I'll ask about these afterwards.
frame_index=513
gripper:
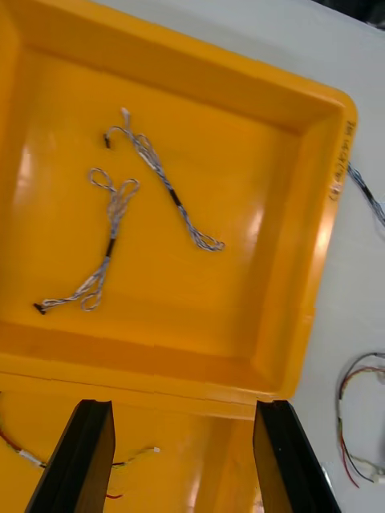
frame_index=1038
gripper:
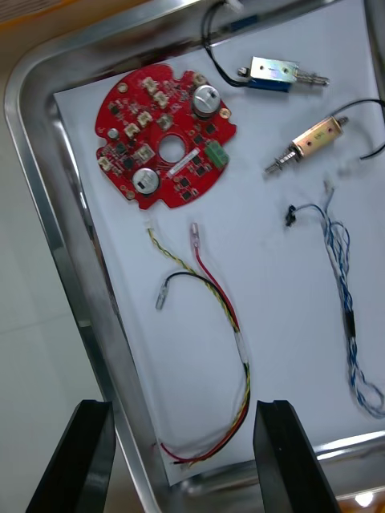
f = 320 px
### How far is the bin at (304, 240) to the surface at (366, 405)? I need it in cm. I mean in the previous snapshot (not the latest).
24.8 centimetres

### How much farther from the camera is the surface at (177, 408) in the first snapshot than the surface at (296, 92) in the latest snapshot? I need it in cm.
6.9 centimetres

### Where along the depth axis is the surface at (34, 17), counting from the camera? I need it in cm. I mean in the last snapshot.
21.2 centimetres

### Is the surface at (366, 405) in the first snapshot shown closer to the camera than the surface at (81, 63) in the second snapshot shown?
No

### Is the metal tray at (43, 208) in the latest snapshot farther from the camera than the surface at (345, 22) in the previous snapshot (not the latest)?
No

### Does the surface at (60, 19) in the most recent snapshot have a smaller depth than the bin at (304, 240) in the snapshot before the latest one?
Yes

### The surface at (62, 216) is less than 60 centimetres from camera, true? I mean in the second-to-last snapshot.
Yes

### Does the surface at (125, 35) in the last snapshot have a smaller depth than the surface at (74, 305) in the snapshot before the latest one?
Yes

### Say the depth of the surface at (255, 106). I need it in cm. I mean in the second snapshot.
21.2 centimetres

